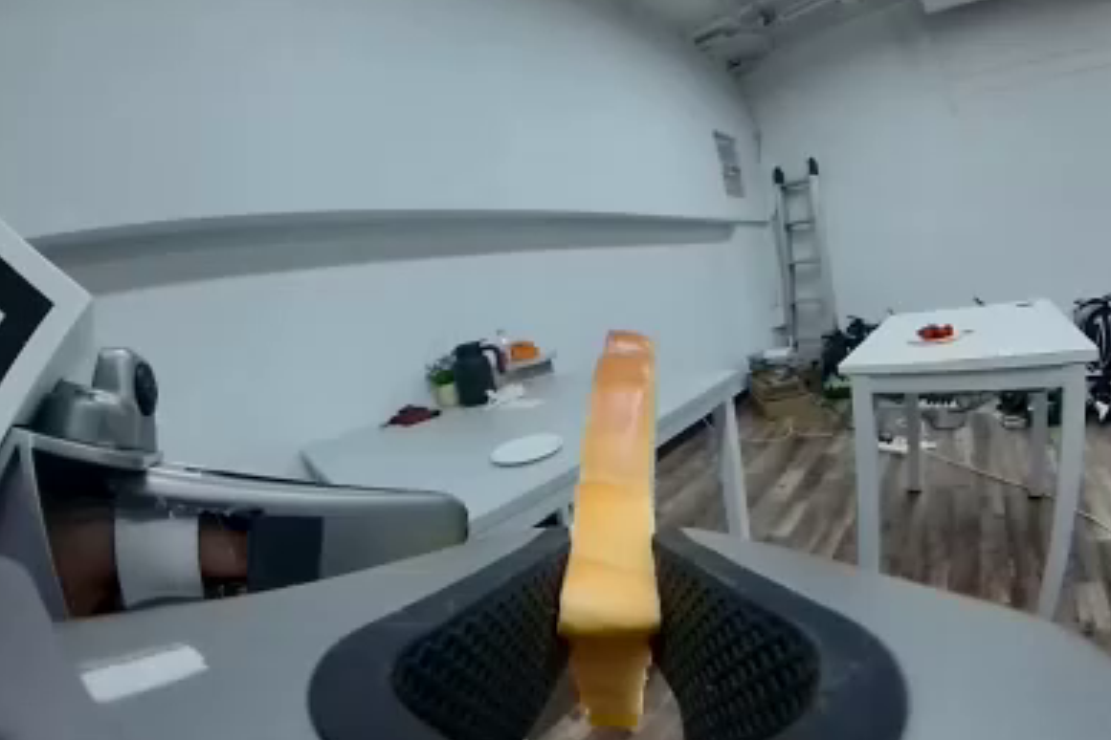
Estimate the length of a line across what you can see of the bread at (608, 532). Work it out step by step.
Physical size ≈ 2.2 cm
Endpoints: (569, 532), (653, 532)
Apparent size = 653 - 569 = 84 px
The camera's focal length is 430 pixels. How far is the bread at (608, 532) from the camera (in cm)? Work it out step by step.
Depth = focal length · physical size / apparent size = 430 · 2.2 / 84 = 11.3 cm
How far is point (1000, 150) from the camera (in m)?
2.54
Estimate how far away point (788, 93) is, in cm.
358.0
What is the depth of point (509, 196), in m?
1.73
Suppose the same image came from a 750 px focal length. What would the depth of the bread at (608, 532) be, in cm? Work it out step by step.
Depth = focal length · physical size / apparent size = 750 · 2.2 / 84 = 19.6 cm
